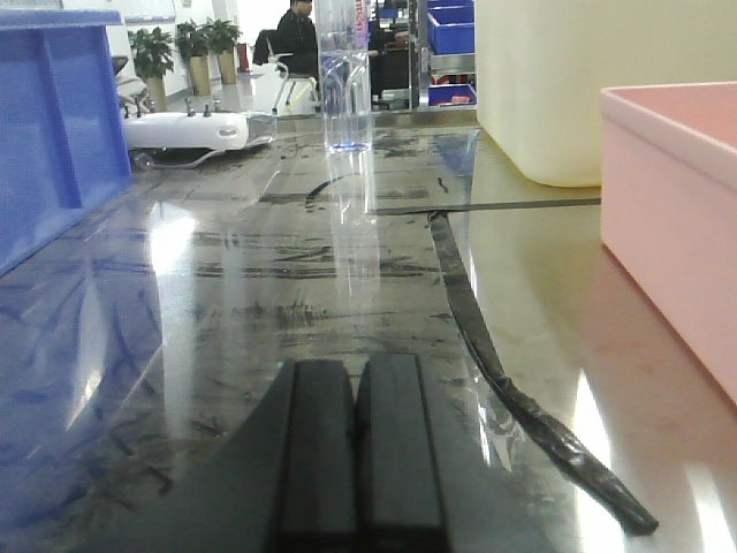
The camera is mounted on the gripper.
- Estimate the camera's range to the spot at (270, 515). Measure in cm. Roughly is fine. Say it as you would aloud.
- Seven centimetres
- Estimate the camera's range to the spot at (91, 265). Measure in cm. Roughly is fine. Say it as you would aloud.
- Forty centimetres
- Estimate the camera's range to the spot at (68, 252). Measure in cm. Roughly is fine. Say it as you would aloud.
- Forty-three centimetres
- Estimate the camera's range to the spot at (377, 378). Measure in cm. Roughly is fine. Say it as you would aloud.
- Ten centimetres
- Estimate the camera's range to the spot at (81, 234). Measure in cm. Roughly is fine. Say it as you would aloud.
- Forty-six centimetres
- Estimate the camera's range to the spot at (151, 269). Measure in cm. Roughly is fine. Say it as you would aloud.
- Forty centimetres
- How far away from the viewer does the spot at (45, 119) sit in cm? Roughly is fine. Say it as you would aloud.
- Forty-four centimetres
- Could you tell me how far apart the spot at (45, 119) and the spot at (81, 234) really are in cm? Roughly is fine. Say it as you would aloud.
- Nine centimetres
